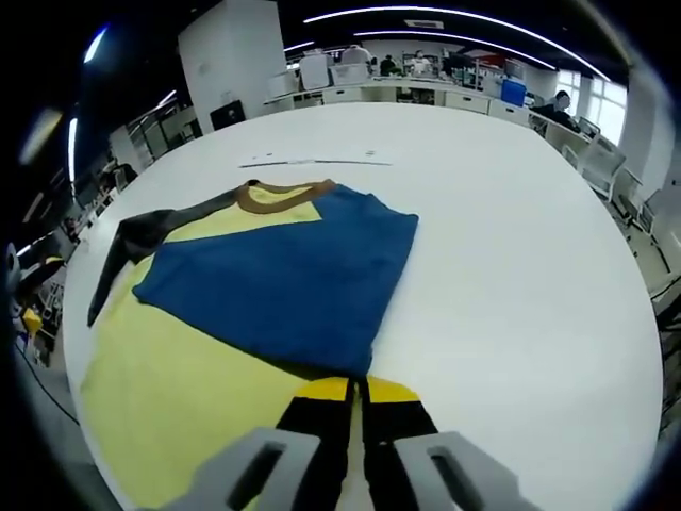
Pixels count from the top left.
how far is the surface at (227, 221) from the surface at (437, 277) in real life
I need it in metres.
Around 0.225 metres
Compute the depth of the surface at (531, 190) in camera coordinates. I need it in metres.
Around 0.234 metres
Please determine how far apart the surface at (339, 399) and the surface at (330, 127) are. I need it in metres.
Around 0.558 metres
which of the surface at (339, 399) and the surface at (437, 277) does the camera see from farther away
The surface at (437, 277)
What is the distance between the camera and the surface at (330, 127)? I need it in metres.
Around 0.462 metres
